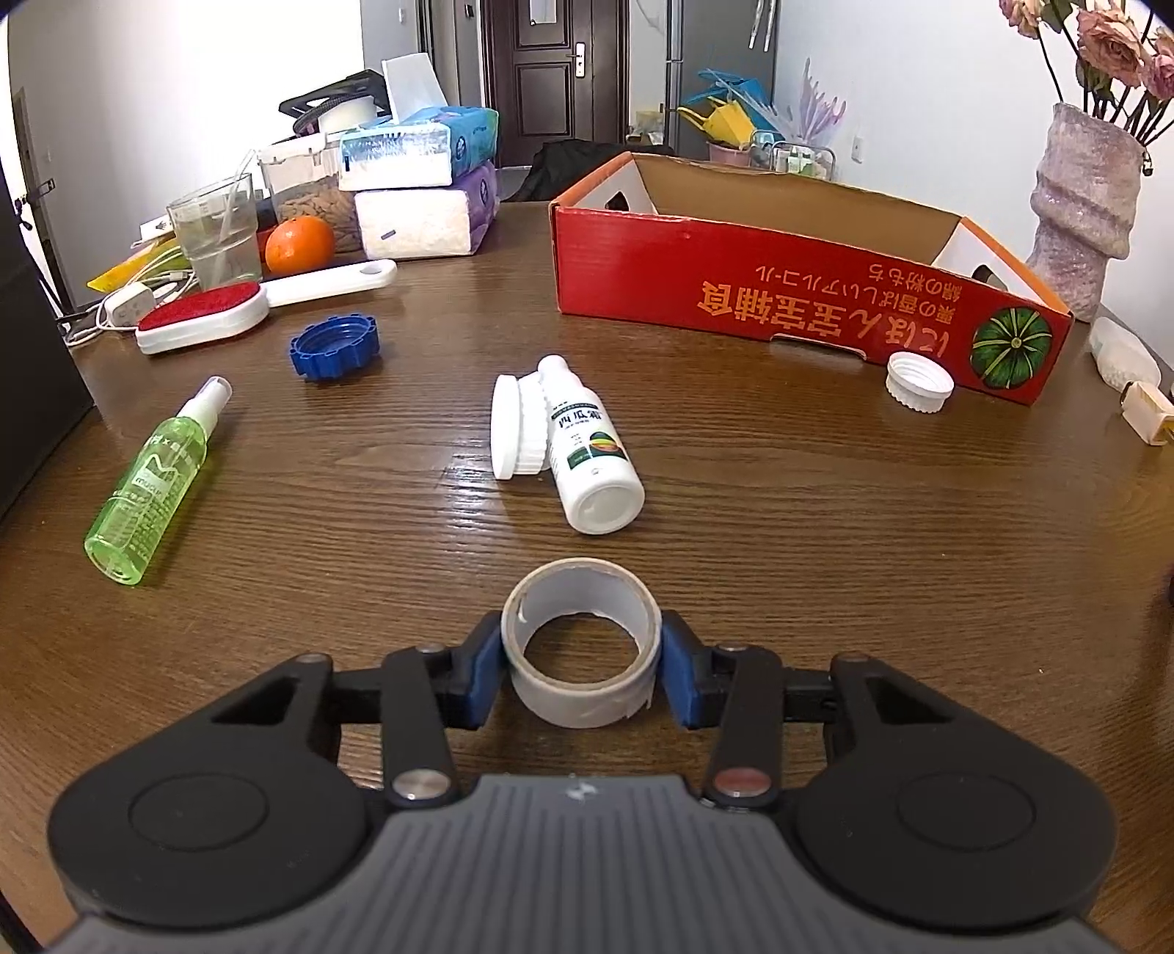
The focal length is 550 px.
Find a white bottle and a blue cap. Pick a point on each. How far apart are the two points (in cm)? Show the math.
White bottle: at (601, 492), depth: about 18.9 cm
Blue cap: at (320, 352), depth: about 29.8 cm
Offset across the image: about 18.6 cm
Depth offset = 29.8 - 18.9 = 10.9 cm
Distance = sqrt(offset across the image^2 + depth offset^2) = sqrt(18.6^2 + 10.9^2) = 21.6 cm
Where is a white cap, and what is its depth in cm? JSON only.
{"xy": [919, 382], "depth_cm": 25.6}
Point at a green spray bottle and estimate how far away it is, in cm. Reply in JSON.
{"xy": [128, 528], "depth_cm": 17.4}
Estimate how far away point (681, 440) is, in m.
0.243
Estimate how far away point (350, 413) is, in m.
0.264
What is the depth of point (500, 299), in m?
0.357
